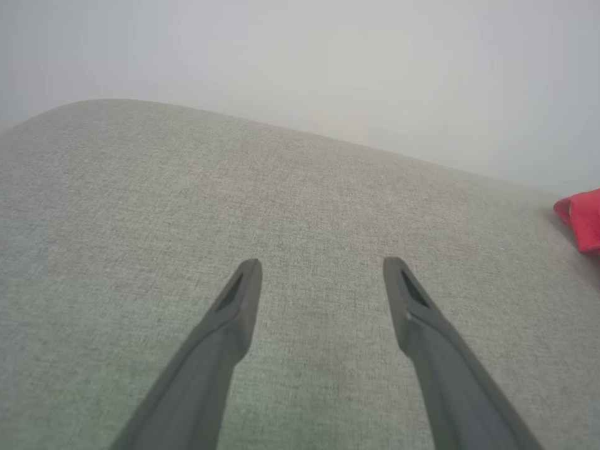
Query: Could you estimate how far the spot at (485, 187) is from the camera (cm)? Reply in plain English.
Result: The spot at (485, 187) has a depth from the camera of 32.5 centimeters.
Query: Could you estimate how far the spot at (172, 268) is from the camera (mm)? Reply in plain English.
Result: The spot at (172, 268) has a depth from the camera of 182 millimeters.
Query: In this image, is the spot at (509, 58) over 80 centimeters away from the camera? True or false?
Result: false
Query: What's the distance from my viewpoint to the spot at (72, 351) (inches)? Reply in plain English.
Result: The spot at (72, 351) has a depth from the camera of 5.7 inches.
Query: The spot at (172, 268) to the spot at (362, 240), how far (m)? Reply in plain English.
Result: The segment joining the spot at (172, 268) and the spot at (362, 240) has a length of 0.123 meters.
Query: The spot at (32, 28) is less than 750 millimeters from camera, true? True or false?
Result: true
